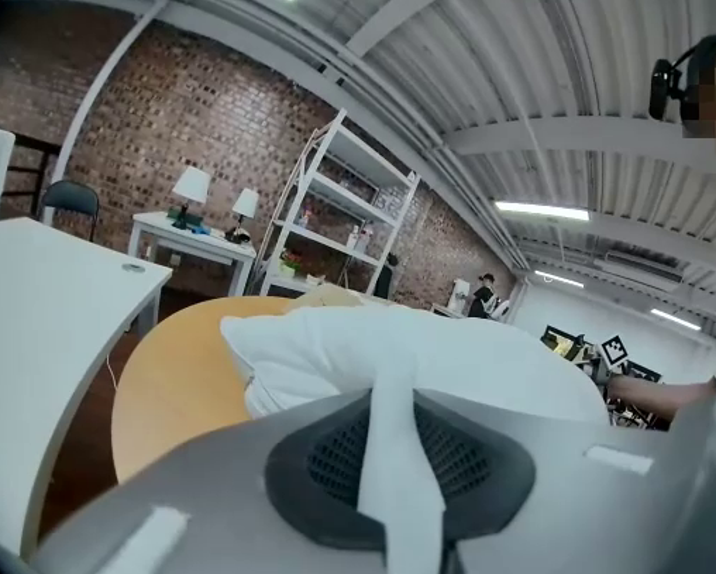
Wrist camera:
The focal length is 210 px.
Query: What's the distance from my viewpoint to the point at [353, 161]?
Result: 77.1 inches.
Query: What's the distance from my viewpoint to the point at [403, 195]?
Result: 104.3 inches.
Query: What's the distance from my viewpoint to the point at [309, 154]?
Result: 76.9 inches.
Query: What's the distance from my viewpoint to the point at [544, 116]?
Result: 47.4 inches.
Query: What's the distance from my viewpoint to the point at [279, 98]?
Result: 63.9 inches.
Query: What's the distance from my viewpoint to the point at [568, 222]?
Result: 85.9 inches.
